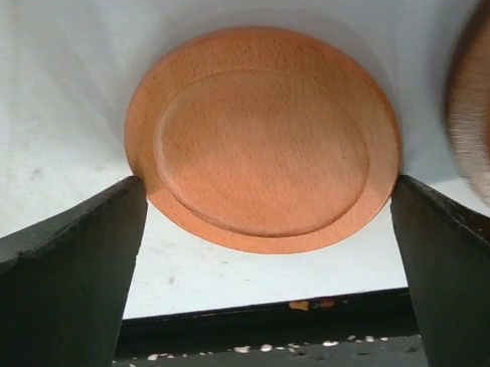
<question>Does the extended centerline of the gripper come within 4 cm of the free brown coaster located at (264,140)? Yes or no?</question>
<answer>yes</answer>
